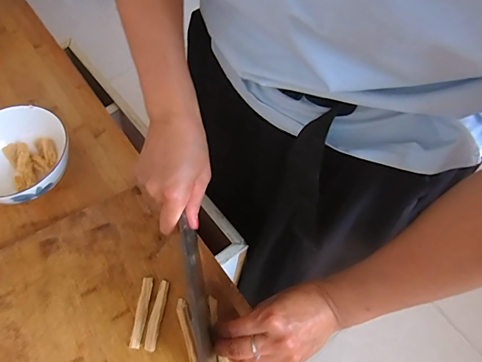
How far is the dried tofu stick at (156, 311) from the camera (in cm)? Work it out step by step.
Opposite edges: (164, 280), (148, 352)
Real size ≈ 8.1 cm
Size in the image = sqrt((164 - 148)^2 + (352 - 280)^2) = 74 px
Focal length ≈ 380 px
Depth = focal length * real size / size in the image = 380 * 8.1 / 74 = 41.6 cm
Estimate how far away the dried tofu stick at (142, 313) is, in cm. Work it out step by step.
Opposite edges: (148, 276), (134, 349)
Real size ≈ 8.3 cm
Size in the image = sqrt((148 - 134)^2 + (349 - 276)^2) = 74 px
Depth = focal length * real size / size in the image = 380 * 8.3 / 74 = 42.6 cm
